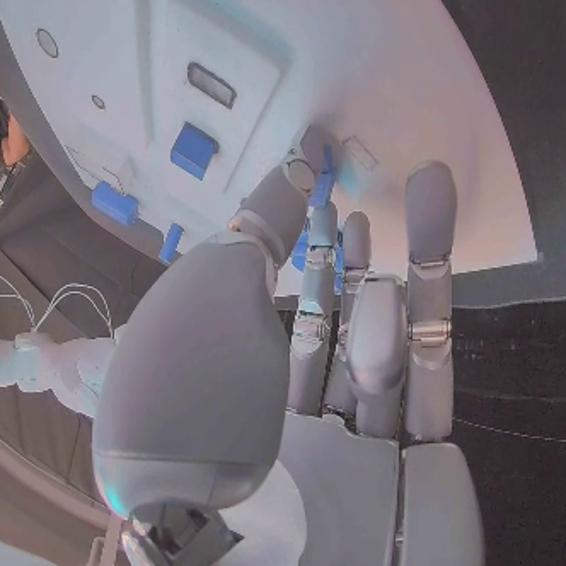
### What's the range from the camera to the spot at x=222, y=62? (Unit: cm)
7.9

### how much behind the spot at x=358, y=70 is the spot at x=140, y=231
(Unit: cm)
35.4

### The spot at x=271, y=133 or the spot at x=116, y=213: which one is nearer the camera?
spot at x=271, y=133

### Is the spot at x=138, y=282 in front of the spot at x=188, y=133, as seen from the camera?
nope

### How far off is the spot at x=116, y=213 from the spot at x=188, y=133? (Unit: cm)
21.5

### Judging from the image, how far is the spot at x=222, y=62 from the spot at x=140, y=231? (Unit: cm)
44.5

